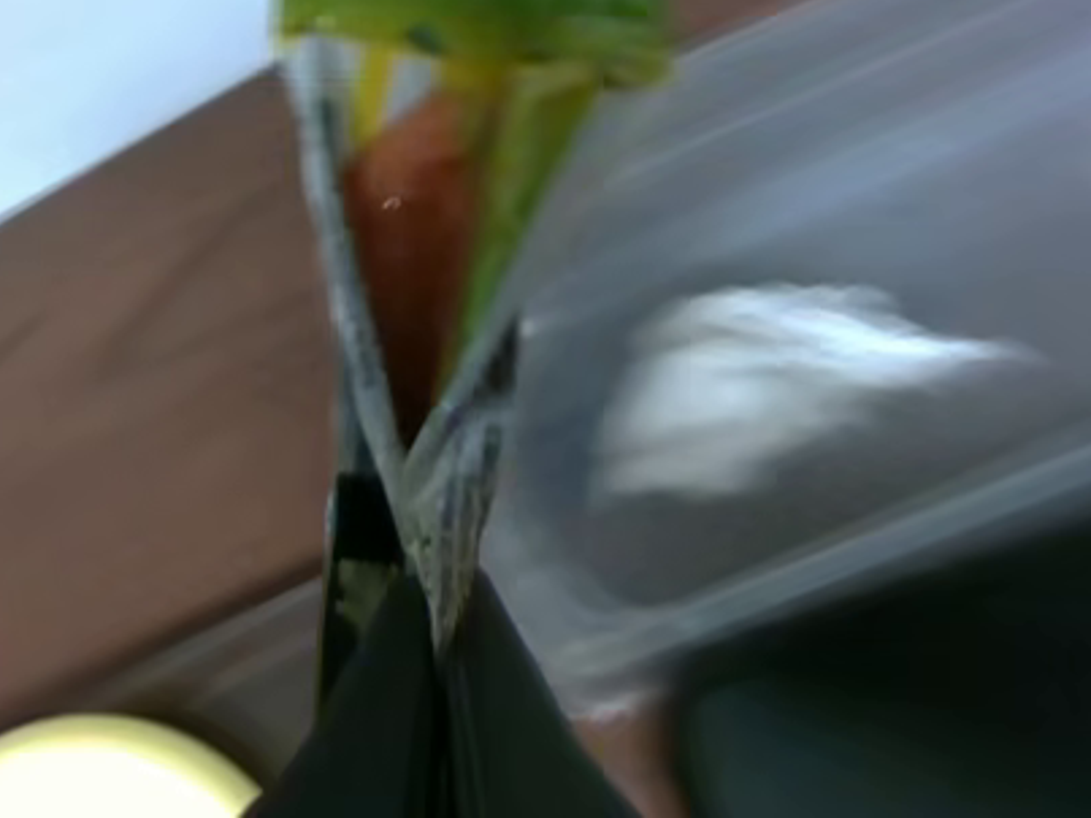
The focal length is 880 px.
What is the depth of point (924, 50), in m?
0.34
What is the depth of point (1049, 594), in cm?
25.1
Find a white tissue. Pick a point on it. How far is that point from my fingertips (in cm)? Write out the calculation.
Where the fingertips would meet: at (420, 649), depth ~ 9.5 cm
White tissue: at (764, 367), depth ~ 24.8 cm
Ahead = object depth - fingertip depth = 24.8 - 9.5 = 15.3 cm
Right of the fingertips ~ 9.7 cm
Down from the fingertips ~ -2.3 cm
Straight-line distance = sqrt(ahead**2 + right**2 + down**2) = sqrt(15.3**2 + 9.7**2 + (-2.3)**2) = 18.3 cm
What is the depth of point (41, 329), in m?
0.39
